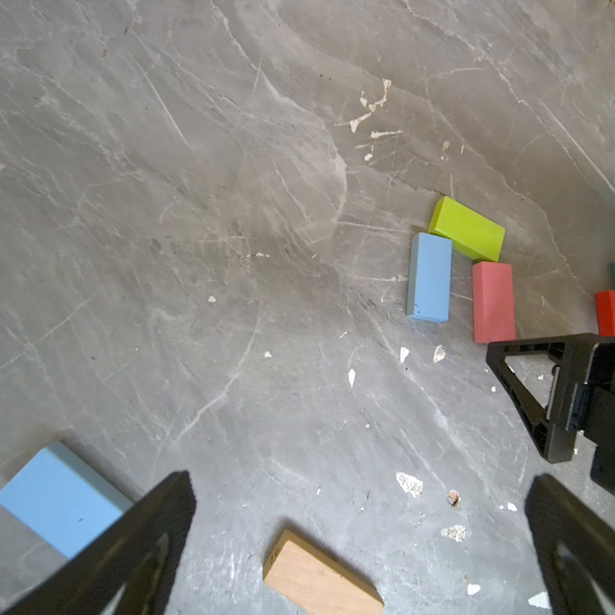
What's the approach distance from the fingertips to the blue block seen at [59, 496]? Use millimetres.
roughly 53 mm
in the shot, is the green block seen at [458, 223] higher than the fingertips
yes
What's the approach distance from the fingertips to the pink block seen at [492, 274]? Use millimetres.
roughly 191 mm
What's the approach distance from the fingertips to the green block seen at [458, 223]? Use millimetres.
roughly 207 mm
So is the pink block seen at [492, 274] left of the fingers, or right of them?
right
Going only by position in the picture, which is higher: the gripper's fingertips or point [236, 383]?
point [236, 383]
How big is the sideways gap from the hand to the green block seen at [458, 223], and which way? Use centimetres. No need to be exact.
8 cm right
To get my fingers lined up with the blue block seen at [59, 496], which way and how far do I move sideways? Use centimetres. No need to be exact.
15 cm left
